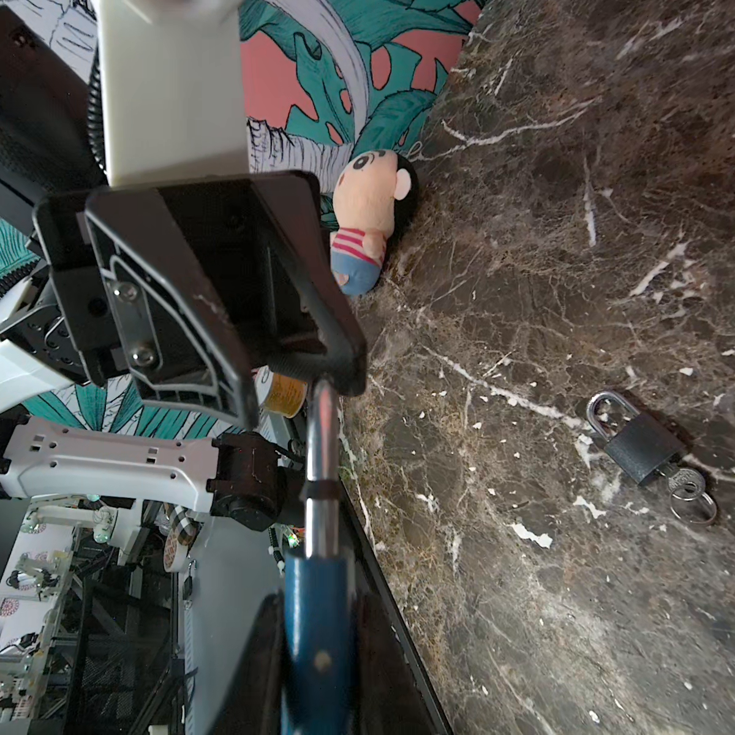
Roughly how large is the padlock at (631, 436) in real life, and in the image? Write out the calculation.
True size ≈ 5.8 cm
Edges: (592, 397), (662, 467)
Size in pixels = √((662 − 592)² + (467 − 397)²) = 99 px
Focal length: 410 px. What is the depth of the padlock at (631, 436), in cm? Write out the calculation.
Distance = focal length × true size ÷ size in pixels = 410 × 5.8 ÷ 99 = 24.0 cm
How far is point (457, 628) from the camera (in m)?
0.32
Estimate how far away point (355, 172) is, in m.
0.51
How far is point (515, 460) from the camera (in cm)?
31.8
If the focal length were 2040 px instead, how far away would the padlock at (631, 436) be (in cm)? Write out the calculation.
Distance = focal length × true size ÷ size in pixels = 2040 × 5.8 ÷ 99 = 119.5 cm
